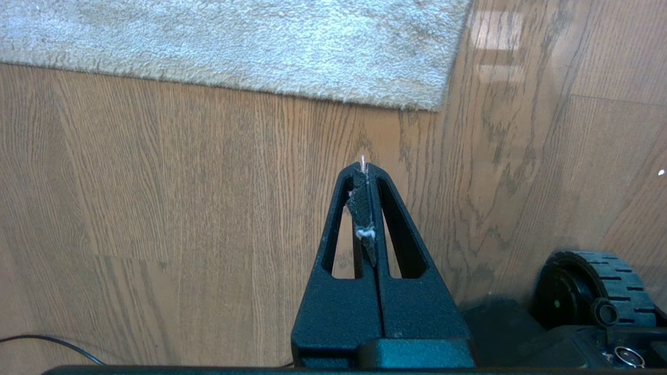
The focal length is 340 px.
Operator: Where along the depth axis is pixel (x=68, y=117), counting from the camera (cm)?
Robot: 44.4 centimetres.
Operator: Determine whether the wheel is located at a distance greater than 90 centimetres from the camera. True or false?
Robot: False.
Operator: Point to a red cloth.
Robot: Not in the image.
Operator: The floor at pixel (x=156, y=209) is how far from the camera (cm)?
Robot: 49.8 centimetres.
